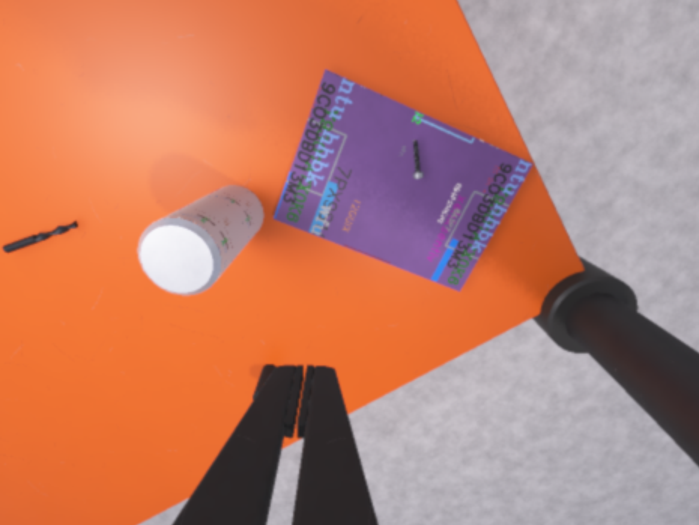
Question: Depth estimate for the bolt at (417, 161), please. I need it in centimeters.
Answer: 32.3

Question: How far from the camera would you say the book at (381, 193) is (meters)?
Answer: 0.340

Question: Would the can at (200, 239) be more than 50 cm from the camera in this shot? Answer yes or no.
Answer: no

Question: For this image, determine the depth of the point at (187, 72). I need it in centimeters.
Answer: 31.3

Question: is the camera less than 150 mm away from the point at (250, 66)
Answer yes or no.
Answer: no

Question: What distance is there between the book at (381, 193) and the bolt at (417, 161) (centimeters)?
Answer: 4.2

